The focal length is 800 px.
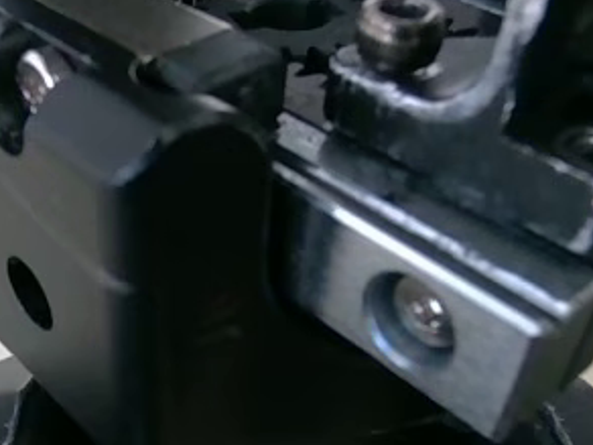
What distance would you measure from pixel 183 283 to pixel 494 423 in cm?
2.1

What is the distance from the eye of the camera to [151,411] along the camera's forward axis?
0.055m

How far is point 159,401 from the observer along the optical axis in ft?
0.178

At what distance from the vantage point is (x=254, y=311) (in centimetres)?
5.6

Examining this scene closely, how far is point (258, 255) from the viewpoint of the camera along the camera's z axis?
0.055m

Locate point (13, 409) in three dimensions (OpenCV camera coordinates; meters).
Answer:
(-0.025, 0.016, 0.067)

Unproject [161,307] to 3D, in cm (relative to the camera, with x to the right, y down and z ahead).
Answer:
(-0.9, 0.6, 5.2)

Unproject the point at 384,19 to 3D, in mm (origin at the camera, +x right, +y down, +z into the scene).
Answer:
(6, -13, 55)

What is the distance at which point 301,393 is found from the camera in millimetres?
61

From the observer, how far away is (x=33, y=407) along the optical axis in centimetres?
7.0

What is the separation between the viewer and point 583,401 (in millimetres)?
73

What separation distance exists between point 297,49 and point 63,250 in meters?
0.026

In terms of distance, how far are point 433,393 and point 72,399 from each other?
27mm

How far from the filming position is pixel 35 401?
7.0cm

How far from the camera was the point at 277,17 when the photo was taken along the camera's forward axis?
69mm

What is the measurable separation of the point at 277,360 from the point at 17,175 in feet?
0.075
